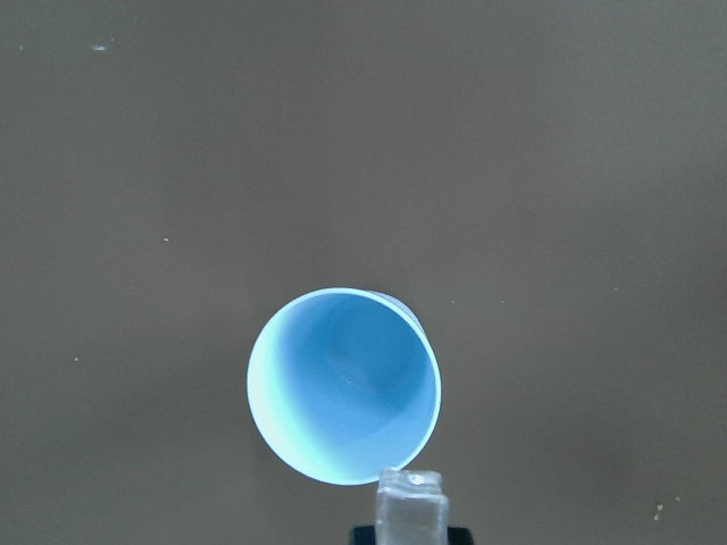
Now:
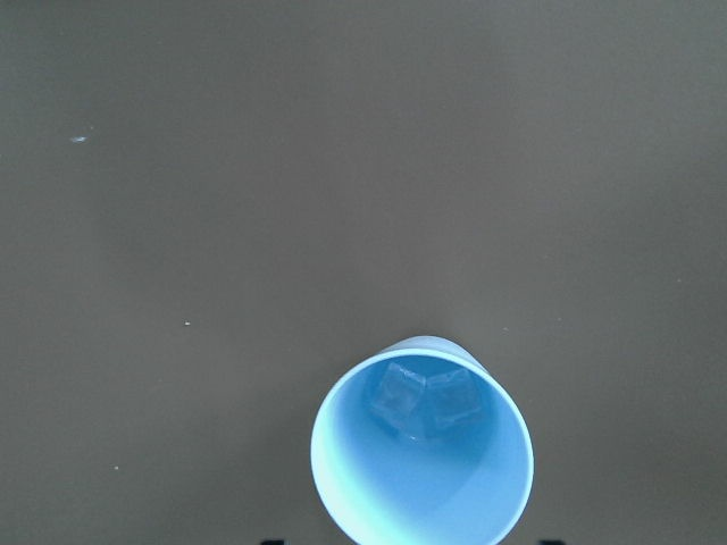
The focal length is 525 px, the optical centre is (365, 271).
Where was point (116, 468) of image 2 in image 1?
[76, 359]
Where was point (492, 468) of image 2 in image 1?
[408, 414]
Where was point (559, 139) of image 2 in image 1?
[536, 137]
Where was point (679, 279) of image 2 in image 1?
[616, 287]
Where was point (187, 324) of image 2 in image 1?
[166, 240]
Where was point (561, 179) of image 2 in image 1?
[530, 175]
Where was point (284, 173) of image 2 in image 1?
[281, 118]
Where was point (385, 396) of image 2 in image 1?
[332, 340]
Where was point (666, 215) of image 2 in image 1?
[617, 226]
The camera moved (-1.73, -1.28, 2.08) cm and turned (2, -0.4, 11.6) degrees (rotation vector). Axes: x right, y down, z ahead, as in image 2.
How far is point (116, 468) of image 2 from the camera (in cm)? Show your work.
Match in image 1: (76, 359)
Lens distortion: small
With the camera's turn undone = (76, 359) rotated by (-2, 0.4, -11.6) degrees = (104, 434)
Parallax in y = 434 - 468 = -34 px
Pixels from centre = 434 - 271 = 163 px
Depth = (focal length * move down - pixels from centre * move ahead) / parallax = (525 * (-1.28) - 163 * 2.08) / (-34) = (-672 - 339.04) / (-34) = -1011.04 / (-34) = 29.7 cm
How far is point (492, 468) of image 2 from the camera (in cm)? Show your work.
Match in image 1: (408, 414)
Lens distortion: small
With the camera's turn undone = (408, 414) rotated by (-2, 0.4, -11.6) degrees = (442, 422)
Parallax in x = 442 - 492 = -50 px
Pixels from centre = 442 - 365 = 77 px
Depth = (focal length * move right - pixels from centre * move ahead) / parallax = (525 * (-1.73) - 77 * 2.08) / (-50) = (-908.25 - 160.16) / (-50) = -1068.41 / (-50) = 21.4 cm
